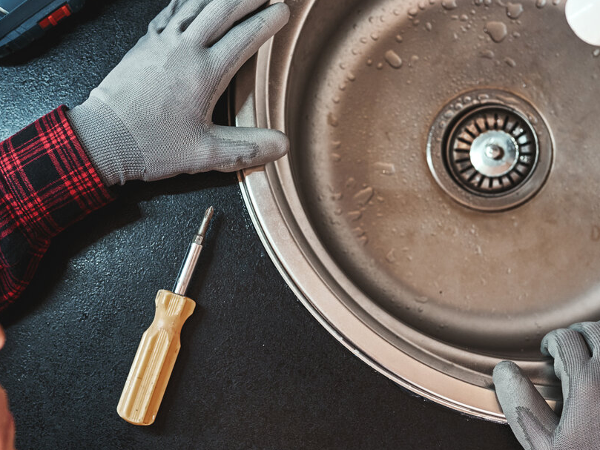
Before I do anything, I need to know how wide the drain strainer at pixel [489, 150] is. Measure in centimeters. 11.7 cm
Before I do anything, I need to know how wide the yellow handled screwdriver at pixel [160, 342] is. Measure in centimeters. 2.7 cm
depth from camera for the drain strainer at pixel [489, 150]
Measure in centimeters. 68.5 cm
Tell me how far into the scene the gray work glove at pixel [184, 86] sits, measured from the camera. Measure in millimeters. 554 mm
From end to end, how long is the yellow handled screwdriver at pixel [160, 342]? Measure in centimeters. 17.0 cm
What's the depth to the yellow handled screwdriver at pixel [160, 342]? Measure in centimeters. 52.4 cm
